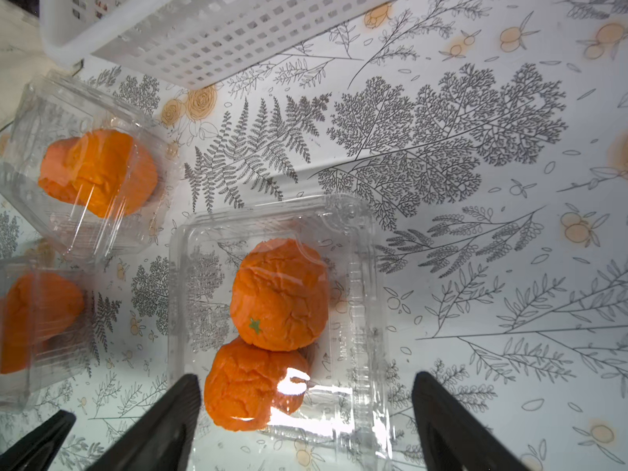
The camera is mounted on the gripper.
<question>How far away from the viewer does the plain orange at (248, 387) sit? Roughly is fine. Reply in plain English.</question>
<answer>The plain orange at (248, 387) appears at a camera distance of 15 cm.</answer>
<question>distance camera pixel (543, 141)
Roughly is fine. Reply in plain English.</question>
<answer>Seen from the camera, pixel (543, 141) lies at a depth of 17 cm.</answer>
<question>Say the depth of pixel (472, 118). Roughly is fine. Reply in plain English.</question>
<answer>Pixel (472, 118) has a depth from the camera of 18 cm.</answer>
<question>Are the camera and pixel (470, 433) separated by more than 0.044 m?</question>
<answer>yes</answer>
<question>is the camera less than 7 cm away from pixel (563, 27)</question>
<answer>no</answer>
